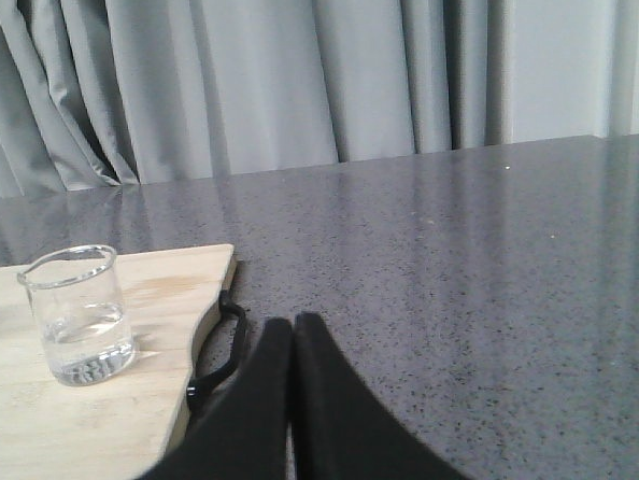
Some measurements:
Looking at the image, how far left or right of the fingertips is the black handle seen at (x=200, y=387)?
4.9 centimeters to the left to line up with the black handle seen at (x=200, y=387).
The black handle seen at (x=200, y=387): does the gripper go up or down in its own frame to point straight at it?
For pointing at the black handle seen at (x=200, y=387), the required vertical shift in the end effector's frame is down.
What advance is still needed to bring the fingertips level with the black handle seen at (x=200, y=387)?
12.3 centimeters.
